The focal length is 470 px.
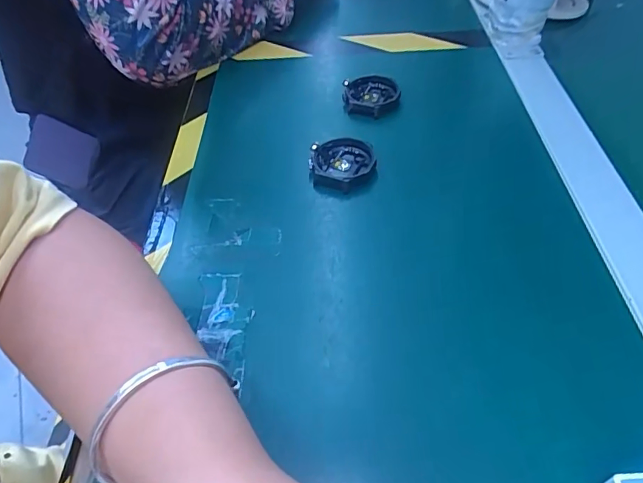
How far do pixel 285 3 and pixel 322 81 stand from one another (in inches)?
4.74

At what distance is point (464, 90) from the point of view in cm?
49.6

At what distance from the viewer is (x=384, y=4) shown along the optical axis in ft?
2.08

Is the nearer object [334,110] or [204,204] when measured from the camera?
[204,204]

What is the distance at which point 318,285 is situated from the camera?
0.959 ft

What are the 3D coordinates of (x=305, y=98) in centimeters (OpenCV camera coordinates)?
(-1.5, -13.4, 44.3)

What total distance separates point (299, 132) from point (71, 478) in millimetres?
303

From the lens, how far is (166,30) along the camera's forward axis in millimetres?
417

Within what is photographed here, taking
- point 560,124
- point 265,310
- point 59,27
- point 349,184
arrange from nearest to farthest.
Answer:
point 265,310, point 349,184, point 560,124, point 59,27

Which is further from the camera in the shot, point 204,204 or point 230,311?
point 204,204

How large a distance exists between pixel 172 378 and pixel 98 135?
1.664 feet

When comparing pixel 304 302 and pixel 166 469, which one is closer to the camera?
pixel 166 469

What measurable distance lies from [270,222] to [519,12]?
0.33 metres

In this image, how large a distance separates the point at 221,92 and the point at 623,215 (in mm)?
359

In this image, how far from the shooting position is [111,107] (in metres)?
0.55

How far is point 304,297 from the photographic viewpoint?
0.940 feet

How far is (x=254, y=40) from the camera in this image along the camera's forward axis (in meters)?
0.50

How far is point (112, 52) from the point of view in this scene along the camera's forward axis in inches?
16.82

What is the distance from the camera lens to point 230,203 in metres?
0.35

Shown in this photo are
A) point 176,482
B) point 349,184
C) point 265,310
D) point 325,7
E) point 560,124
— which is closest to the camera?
point 176,482

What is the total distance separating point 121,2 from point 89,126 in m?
0.23

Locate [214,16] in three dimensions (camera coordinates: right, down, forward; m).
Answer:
(-0.102, -0.214, 0.448)

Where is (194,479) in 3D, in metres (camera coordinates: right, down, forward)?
(-0.040, 0.075, 0.147)
